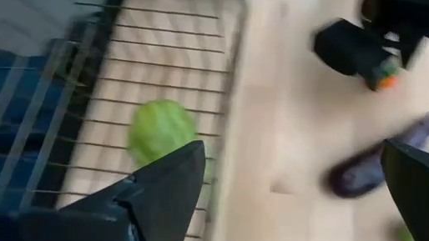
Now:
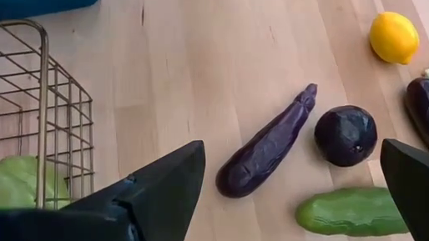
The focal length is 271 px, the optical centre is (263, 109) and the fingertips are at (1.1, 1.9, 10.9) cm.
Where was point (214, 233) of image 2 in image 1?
[312, 220]
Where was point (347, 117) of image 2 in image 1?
out of view
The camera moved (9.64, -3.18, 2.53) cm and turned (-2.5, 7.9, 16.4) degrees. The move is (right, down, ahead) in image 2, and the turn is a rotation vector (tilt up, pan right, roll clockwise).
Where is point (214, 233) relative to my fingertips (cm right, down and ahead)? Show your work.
Same point in image 1: (312, 220)
Lens distortion: small
Without the rotation = (312, 220) rotated by (2.5, -7.9, -16.4) degrees = (301, 192)
Shift in x = 301 − 214 = 87 px
Pixels from centre = 301 − 263 = 38 px
Depth = (focal length × move right − pixels from centre × move ahead) / shift = (271 × 9.64 − 38 × 2.53) / 87 = (2612.44 − 96.14) / 87 = 2516.3 / 87 = 28.9 cm
Right of the camera = (x − centre x) × depth / focal length = (214 − 263) × 28.9 / 271 = -5.2 cm
Down from the camera = (y − centre y) × depth / focal length = (233 − 109) × 28.9 / 271 = 13.2 cm
From the fingertips = (right, down, depth) − fingertips = (-5.2, 13.2, 28.9) − (1.1, 1.9, 10.9) = (-6.3, 11.3, 18.0) cm
Between the fingers? no
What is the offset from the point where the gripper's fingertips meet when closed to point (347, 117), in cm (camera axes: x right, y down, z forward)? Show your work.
Same point in image 1: out of view, so can't triangulate
Depth by eye ≈ 28.4 cm
Right of the camera = (x − centre x) × depth / focal length = (347 − 263) × 28.4 / 271 = 8.8 cm
Down from the camera = (y − centre y) × depth / focal length = (117 − 109) × 28.4 / 271 = 0.8 cm
From the fingertips = (right, down, depth) − fingertips = (8.8, 0.8, 28.4) − (1.1, 1.9, 10.9) = (7.7, -1.1, 17.5) cm
Between the fingers? no
